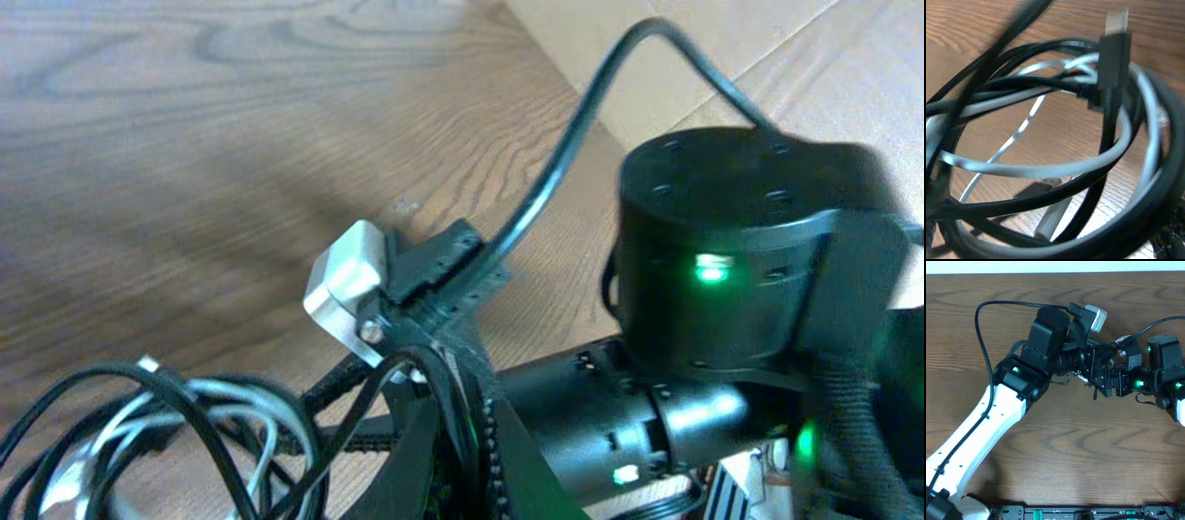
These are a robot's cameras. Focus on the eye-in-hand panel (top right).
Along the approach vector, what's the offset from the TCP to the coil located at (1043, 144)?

About 0.153 metres.

